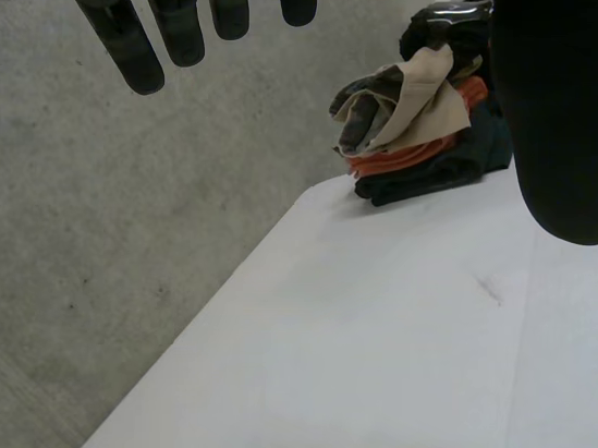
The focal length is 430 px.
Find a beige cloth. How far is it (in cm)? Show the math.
Pixel: (423, 110)
Edge pixels: (386, 67), (408, 146)
Size in the image = sqrt((408 - 386)^2 + (146 - 67)^2) = 82 px
Real size: about 11.1 cm
Depth = focal length * real size / size in the image = 430 * 11.1 / 82 = 58.2 cm
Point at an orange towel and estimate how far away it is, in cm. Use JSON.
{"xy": [473, 91], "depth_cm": 60.0}
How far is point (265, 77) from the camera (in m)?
0.998
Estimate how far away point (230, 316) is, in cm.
65.6
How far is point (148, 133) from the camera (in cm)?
74.5
